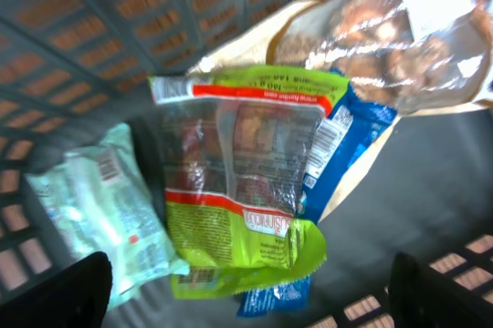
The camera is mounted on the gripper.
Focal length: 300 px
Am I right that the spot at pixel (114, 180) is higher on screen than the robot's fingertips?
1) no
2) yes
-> 2)
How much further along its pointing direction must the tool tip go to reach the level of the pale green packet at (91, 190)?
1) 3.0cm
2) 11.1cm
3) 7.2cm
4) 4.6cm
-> 2)
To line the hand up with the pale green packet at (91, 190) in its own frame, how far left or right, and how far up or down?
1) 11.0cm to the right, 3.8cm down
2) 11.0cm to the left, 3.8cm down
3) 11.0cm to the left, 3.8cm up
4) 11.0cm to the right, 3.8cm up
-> 2)
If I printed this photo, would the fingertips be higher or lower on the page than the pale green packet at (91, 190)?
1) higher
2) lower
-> 2)
